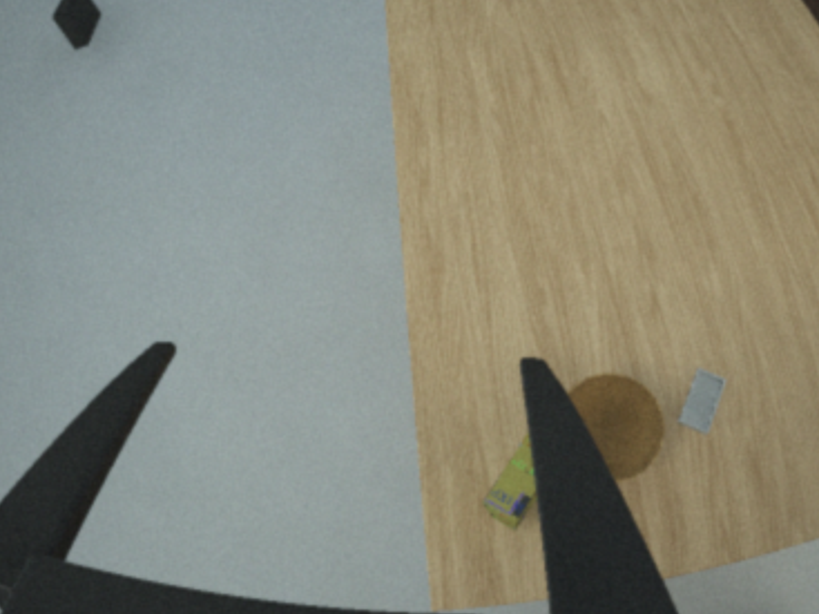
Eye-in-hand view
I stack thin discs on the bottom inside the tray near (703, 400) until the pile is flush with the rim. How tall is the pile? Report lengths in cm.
0.8 centimeters.
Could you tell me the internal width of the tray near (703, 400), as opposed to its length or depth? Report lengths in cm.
3.1 centimeters.
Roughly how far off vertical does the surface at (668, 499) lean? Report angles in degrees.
90 degrees.
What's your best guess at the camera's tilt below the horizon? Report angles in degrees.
65 degrees.
